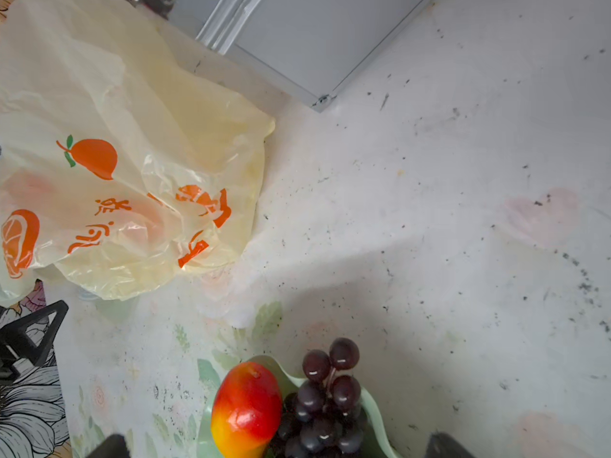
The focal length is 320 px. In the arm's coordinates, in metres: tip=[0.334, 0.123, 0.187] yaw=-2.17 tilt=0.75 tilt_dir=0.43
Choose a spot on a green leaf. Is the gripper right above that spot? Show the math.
Green leaf: at (268, 317)
Spot straight below the gripper: (425, 321)
Error right in the picture ≈ -0.143 m
Error up in the picture ≈ -0.020 m
Picture right, in the arm's axes = (cos(yaw), sin(yaw)) = (cos(-2.17), sin(-2.17)) = (-0.564, -0.826)
Picture up, in the arm's axes = (-sin(yaw), cos(yaw)) = (0.826, -0.564)
Move = error right * picture right + error up * picture up = -0.143 * (-0.564, -0.826) + (-0.020) * (0.826, -0.564) = (0.064, 0.129) m
Target = tip + move = (0.334, 0.123) + (0.064, 0.129) = (0.398, 0.252) m
Distance to move = sqrt(0.064^2 + 0.129^2) = 0.144 m
Lined up (within 0.02 m)? 0.144 >= 0.02, so no
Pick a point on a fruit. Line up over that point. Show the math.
Fruit: at (246, 405)
Spot straight below the gripper: (425, 321)
Error right in the picture ≈ -0.085 m
Error up in the picture ≈ -0.047 m
Picture right, in the arm's axes = (cos(yaw), sin(yaw)) = (cos(-2.17), sin(-2.17)) = (-0.564, -0.826)
Picture up, in the arm's axes = (-sin(yaw), cos(yaw)) = (0.826, -0.564)
Move = error right * picture right + error up * picture up = -0.085 * (-0.564, -0.826) + (-0.047) * (0.826, -0.564) = (0.009, 0.097) m
Target = tip + move = (0.334, 0.123) + (0.009, 0.097) = (0.343, 0.220) m
Distance to move = sqrt(0.009^2 + 0.097^2) = 0.097 m
Already lined up (within 0.02 m)? 0.097 >= 0.02, so no
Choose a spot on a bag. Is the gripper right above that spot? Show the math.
Bag: at (124, 183)
Spot straight below the gripper: (425, 321)
Error right in the picture ≈ -0.215 m
Error up in the picture ≈ 0.097 m
Picture right, in the arm's axes = (cos(yaw), sin(yaw)) = (cos(-2.17), sin(-2.17)) = (-0.564, -0.826)
Picture up, in the arm's axes = (-sin(yaw), cos(yaw)) = (0.826, -0.564)
Move = error right * picture right + error up * picture up = -0.215 * (-0.564, -0.826) + 0.097 * (0.826, -0.564) = (0.201, 0.123) m
Target = tip + move = (0.334, 0.123) + (0.201, 0.123) = (0.535, 0.246) m
Distance to move = sqrt(0.201^2 + 0.123^2) = 0.236 m
Lined up (within 0.02 m)? 0.236 >= 0.02, so no
